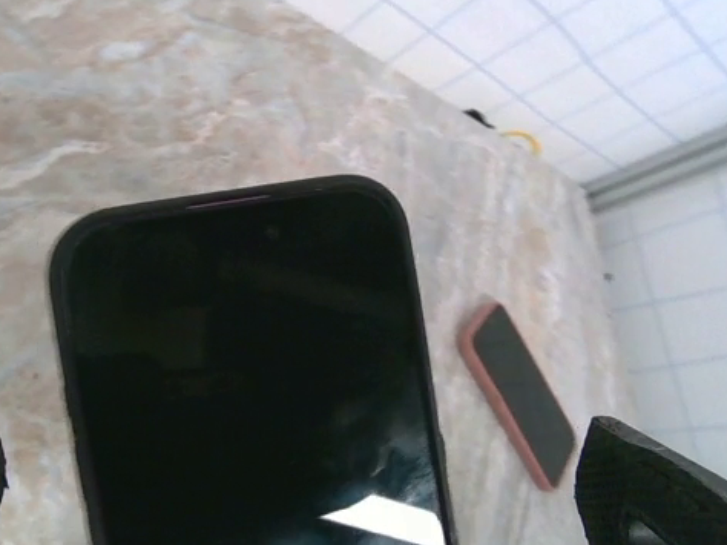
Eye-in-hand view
How much reach is still needed along the approach axis to get level with the black case @ (252, 383)? A rough figure will do.
~2 cm
